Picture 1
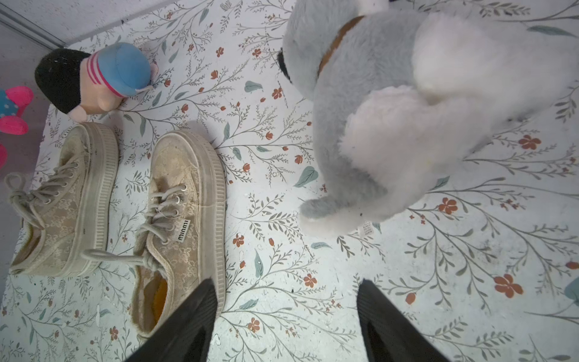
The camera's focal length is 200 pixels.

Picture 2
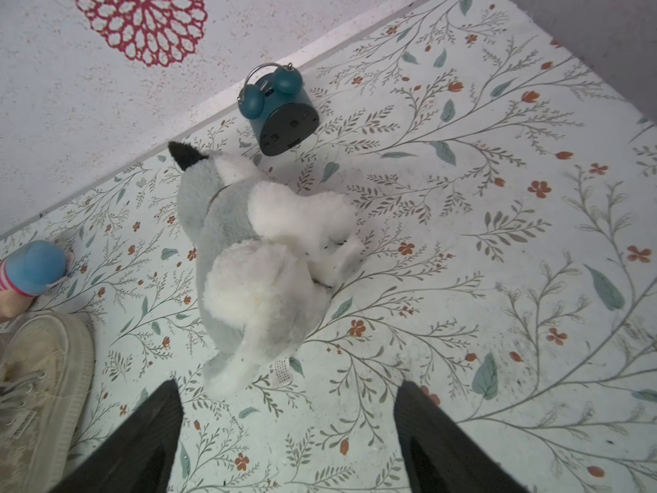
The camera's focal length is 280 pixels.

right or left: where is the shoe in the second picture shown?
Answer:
left
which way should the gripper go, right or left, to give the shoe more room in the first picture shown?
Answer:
right
